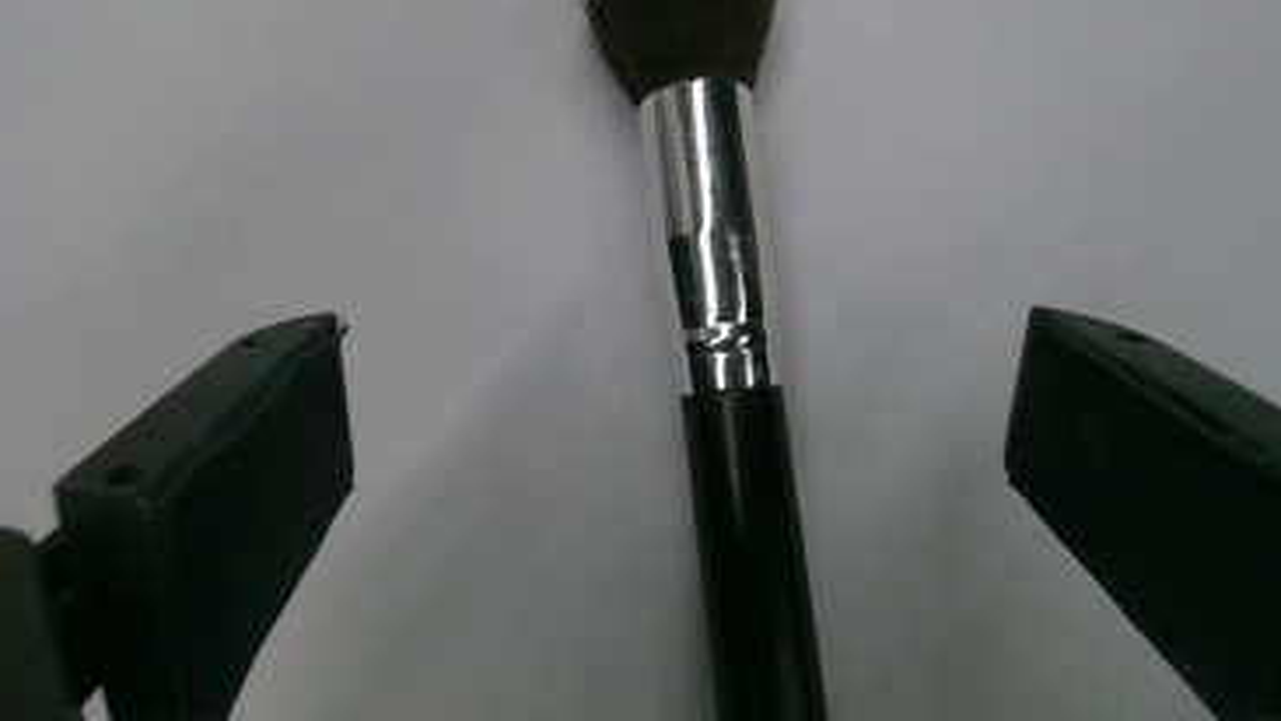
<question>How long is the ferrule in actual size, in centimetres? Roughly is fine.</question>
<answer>5</answer>
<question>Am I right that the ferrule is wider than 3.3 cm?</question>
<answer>no</answer>
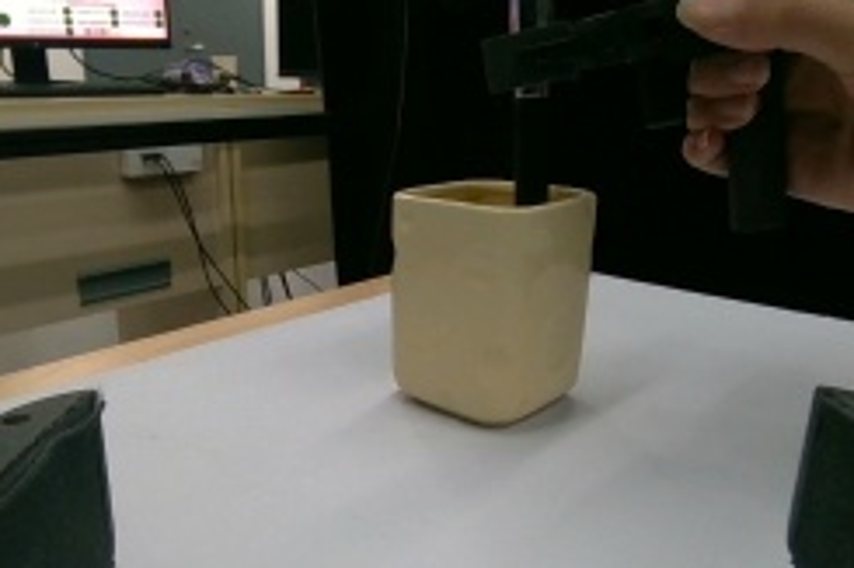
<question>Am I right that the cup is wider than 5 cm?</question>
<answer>yes</answer>
